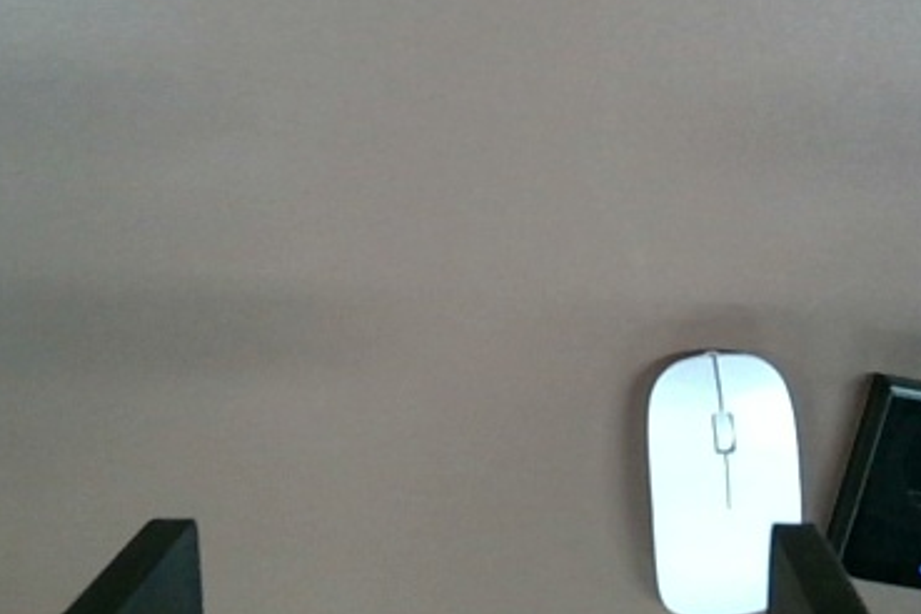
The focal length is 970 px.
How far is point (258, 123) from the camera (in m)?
0.35
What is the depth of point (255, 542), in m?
0.39
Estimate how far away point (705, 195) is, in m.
0.37
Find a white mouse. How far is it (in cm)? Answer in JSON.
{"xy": [722, 430], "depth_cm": 36.2}
